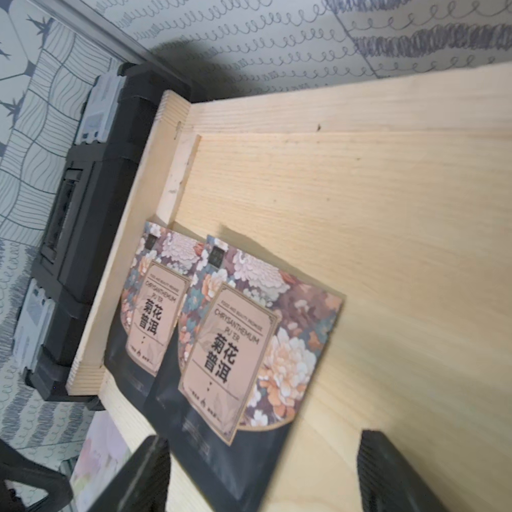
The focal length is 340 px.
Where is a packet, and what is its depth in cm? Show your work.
Location: (256, 321)
Opposite edges: (191, 478), (276, 267)
Apparent size = sqrt((276 - 191)^2 + (478 - 267)^2) = 227 px
True size ≈ 8.9 cm
Distance from the camera = focal length * true size / apparent size = 340 * 8.9 / 227 = 13.3 cm
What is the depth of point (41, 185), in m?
0.54
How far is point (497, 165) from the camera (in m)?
0.09
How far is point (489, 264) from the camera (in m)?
0.09
